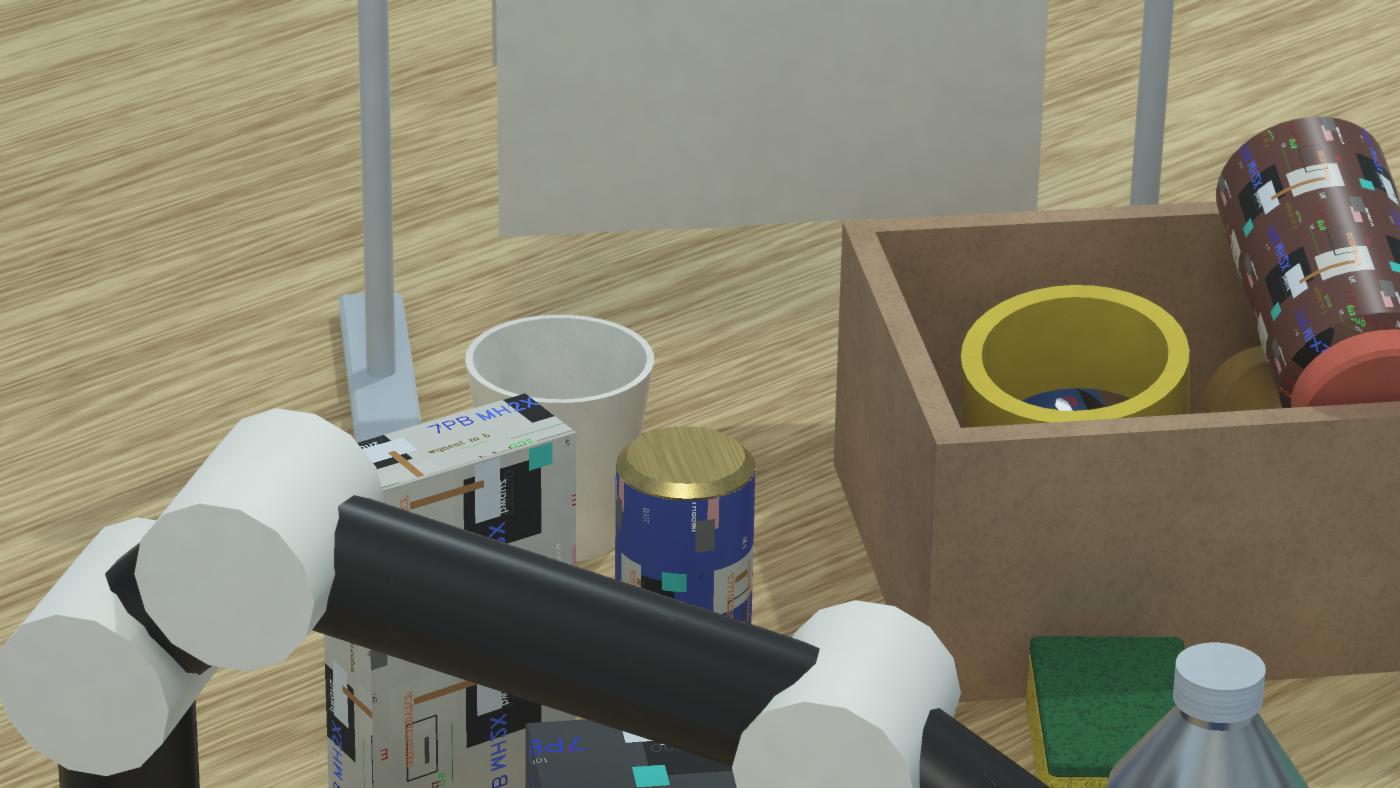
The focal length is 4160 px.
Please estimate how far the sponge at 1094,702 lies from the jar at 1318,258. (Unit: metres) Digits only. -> 0.2
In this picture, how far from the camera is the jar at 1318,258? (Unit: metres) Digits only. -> 1.7
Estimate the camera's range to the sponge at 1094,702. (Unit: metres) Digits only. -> 1.6
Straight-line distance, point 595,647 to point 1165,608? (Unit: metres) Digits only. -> 0.4
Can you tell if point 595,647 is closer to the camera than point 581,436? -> yes
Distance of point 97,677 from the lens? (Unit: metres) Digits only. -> 1.3
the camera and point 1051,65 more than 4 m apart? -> no
